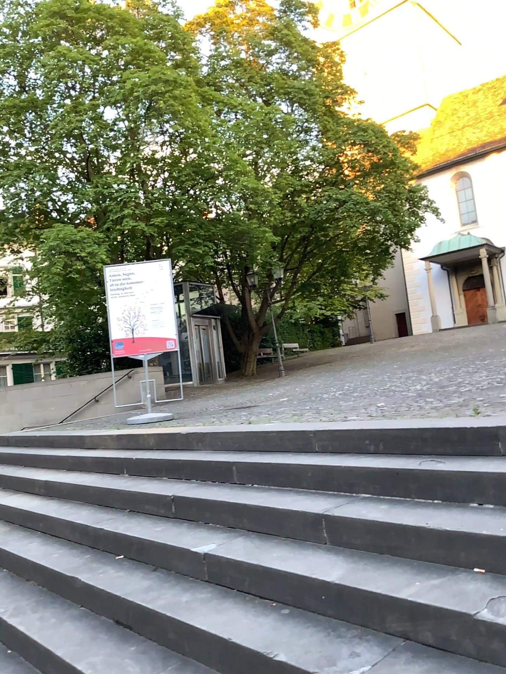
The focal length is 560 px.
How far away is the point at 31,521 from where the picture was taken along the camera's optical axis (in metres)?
4.34

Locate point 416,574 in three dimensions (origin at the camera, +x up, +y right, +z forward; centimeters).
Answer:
(-92, 62, 212)

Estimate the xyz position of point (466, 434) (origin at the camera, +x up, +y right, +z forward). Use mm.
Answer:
(-516, 1057, 2758)

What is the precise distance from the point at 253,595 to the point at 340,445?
1163mm

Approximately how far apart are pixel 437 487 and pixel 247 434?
72.4 inches

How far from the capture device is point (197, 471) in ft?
13.3

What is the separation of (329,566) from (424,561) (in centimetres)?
38

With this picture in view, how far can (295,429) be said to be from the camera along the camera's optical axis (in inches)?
151

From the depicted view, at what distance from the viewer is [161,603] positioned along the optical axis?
2586 mm

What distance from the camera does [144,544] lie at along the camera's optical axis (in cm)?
323

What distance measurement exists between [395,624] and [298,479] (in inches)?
52.9

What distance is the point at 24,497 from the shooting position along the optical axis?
15.4 ft

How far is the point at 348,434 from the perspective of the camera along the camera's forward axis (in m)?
3.38

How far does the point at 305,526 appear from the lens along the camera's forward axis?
2.70m

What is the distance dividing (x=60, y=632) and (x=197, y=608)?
83cm

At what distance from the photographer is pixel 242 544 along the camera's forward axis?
279 centimetres

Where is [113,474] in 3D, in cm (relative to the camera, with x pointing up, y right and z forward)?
(-122, -117, 473)
